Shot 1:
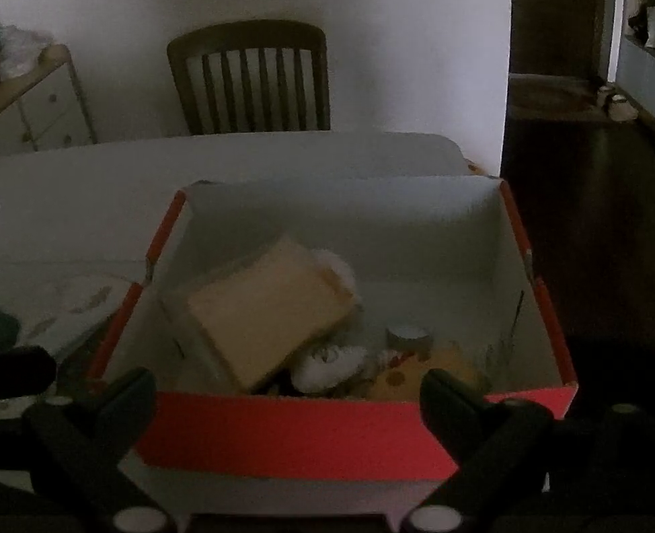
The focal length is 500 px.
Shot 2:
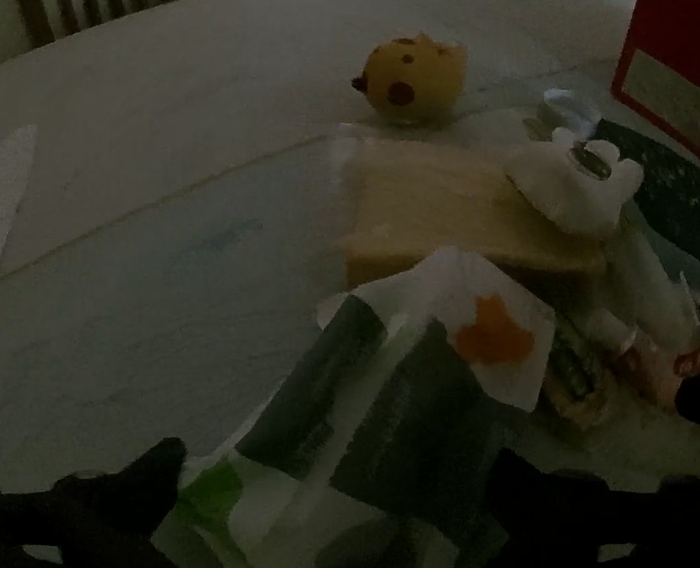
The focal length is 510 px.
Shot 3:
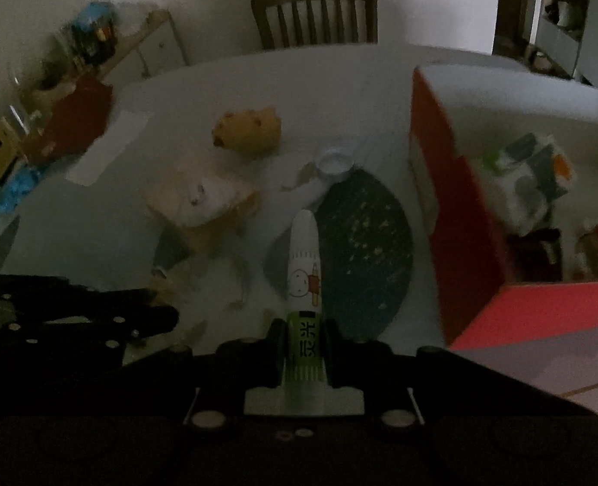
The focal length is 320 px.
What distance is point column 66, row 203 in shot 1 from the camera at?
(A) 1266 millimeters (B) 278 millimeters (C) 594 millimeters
(C) 594 millimeters
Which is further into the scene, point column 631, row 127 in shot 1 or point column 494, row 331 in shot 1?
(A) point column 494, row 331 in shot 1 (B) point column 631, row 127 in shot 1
(B) point column 631, row 127 in shot 1
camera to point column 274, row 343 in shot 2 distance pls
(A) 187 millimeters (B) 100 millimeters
(A) 187 millimeters
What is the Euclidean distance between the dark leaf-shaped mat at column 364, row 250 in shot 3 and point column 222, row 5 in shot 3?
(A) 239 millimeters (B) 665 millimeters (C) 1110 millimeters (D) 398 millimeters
(C) 1110 millimeters
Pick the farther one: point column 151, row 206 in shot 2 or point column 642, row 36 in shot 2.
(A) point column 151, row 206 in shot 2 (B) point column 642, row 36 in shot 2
(B) point column 642, row 36 in shot 2
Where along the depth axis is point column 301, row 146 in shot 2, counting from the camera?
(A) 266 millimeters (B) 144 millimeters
(A) 266 millimeters
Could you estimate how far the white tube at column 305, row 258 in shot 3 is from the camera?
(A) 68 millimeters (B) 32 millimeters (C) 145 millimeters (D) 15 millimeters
(C) 145 millimeters
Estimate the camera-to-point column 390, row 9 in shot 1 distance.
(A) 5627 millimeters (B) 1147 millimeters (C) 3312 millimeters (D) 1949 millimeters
(B) 1147 millimeters
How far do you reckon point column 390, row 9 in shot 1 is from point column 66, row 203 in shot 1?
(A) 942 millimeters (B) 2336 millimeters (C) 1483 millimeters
(A) 942 millimeters
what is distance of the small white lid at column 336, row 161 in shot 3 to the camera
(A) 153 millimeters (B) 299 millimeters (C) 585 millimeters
(B) 299 millimeters
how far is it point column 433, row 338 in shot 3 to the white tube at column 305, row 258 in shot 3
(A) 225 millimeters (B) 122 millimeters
(B) 122 millimeters
